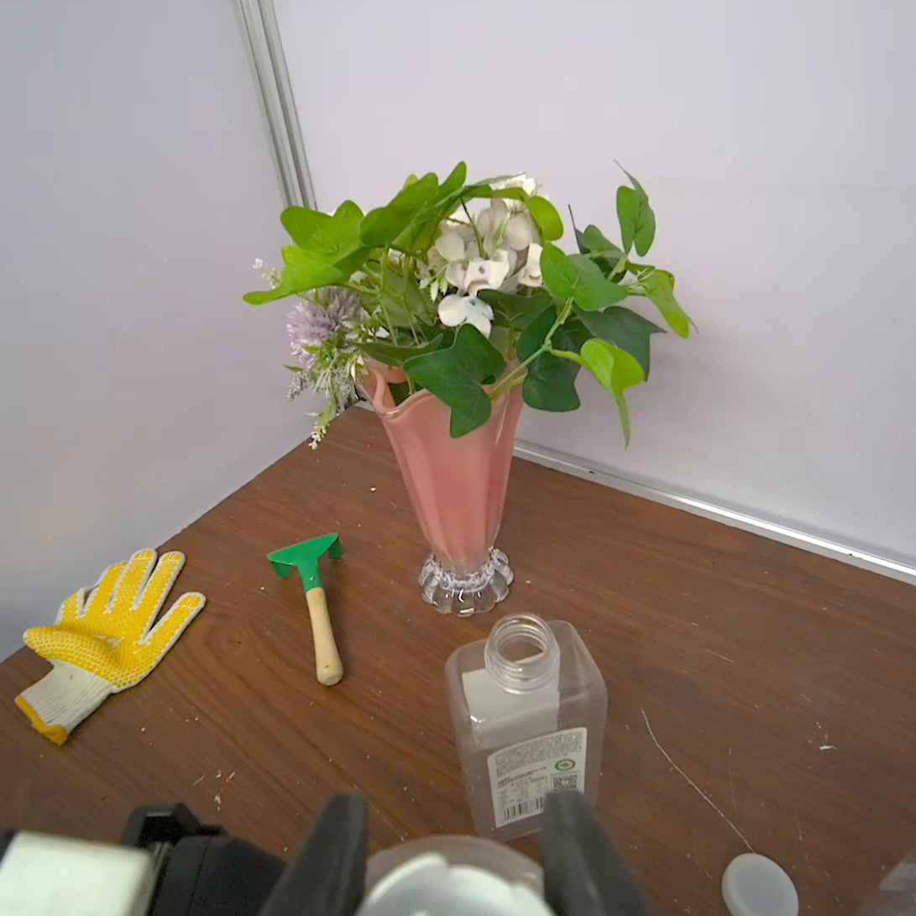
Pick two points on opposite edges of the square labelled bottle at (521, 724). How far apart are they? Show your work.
Real size ~ 9.0 cm
Endpoints: (455, 737), (605, 708)
Size in pixels = sqrt((605 - 455)**2 + (737 - 708)**2) = 153 px
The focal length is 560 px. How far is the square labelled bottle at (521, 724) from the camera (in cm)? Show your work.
Distance from the camera = focal length * real size / size in pixels = 560 * 9.0 / 153 = 32.9 cm
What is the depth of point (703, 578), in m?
0.533
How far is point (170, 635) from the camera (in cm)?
54.2
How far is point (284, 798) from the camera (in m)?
0.420
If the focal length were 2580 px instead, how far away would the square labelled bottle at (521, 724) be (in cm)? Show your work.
Distance from the camera = focal length * real size / size in pixels = 2580 * 9.0 / 153 = 151.8 cm
